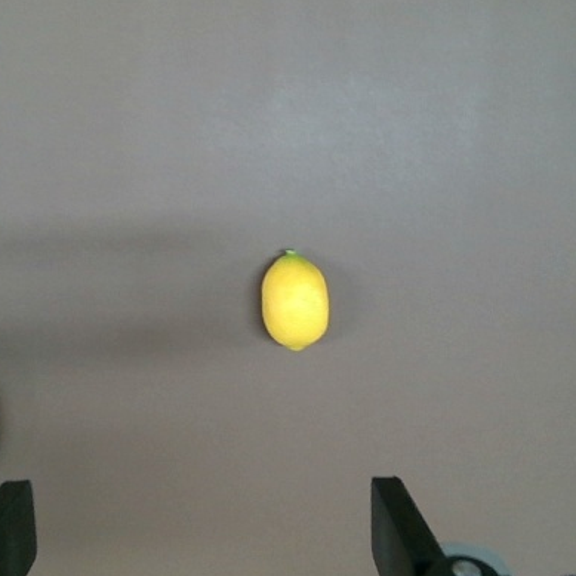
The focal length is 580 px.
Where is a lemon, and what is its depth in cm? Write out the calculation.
Position in the image: (295, 304)
Endpoints: (295, 252), (295, 350)
Size in pixels = 350 - 252 = 98 px
Real size: about 9.0 cm
Depth = focal length * real size / size in pixels = 580 * 9.0 / 98 = 53.3 cm
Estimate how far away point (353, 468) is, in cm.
59.4
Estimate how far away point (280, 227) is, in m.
0.550
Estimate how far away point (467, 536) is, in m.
0.608
